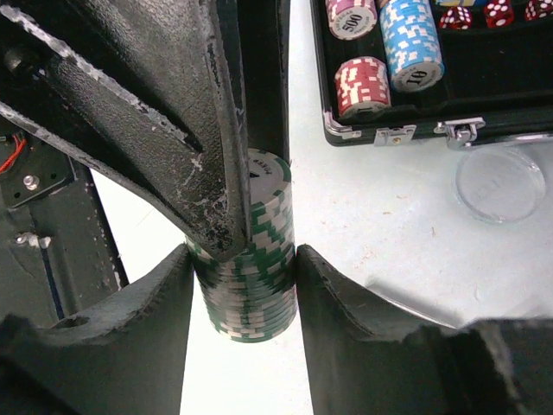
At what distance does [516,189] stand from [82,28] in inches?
12.57

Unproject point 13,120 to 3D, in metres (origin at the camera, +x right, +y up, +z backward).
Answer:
(-0.063, 0.021, -0.083)

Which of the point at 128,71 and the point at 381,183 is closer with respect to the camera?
the point at 128,71

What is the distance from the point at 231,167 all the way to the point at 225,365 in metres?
0.237

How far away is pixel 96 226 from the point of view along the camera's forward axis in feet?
1.074

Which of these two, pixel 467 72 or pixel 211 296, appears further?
pixel 467 72

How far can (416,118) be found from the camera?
0.288 m

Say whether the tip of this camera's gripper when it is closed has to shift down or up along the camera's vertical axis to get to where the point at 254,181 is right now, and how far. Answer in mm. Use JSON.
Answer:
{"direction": "up", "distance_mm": 26}

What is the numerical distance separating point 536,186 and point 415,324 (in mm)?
289

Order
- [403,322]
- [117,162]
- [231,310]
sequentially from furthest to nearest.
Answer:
1. [231,310]
2. [117,162]
3. [403,322]

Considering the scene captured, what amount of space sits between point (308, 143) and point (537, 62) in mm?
196

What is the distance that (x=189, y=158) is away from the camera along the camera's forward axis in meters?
0.093

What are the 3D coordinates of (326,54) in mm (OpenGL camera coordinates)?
(41, 130, -319)

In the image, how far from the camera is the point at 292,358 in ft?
0.933

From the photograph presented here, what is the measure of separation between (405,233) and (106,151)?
0.258 m

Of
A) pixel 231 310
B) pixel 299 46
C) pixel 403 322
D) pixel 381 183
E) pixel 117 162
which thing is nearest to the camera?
pixel 403 322

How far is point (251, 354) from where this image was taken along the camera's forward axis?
288 mm

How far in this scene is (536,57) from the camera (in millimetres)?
322

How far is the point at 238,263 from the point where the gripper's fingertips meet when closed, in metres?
0.028

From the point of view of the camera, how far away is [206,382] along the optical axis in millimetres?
285

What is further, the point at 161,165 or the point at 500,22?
the point at 500,22

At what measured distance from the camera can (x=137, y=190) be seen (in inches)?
3.86

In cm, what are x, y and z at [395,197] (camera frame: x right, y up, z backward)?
(9.6, 0.8, -31.2)

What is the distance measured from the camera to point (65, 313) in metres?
0.306

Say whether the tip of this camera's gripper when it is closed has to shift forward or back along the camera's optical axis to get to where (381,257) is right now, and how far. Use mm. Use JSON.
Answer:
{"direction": "forward", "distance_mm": 151}

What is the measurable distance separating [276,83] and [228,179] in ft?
0.121

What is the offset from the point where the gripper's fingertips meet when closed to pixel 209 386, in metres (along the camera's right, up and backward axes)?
(-0.039, -0.120, -0.135)
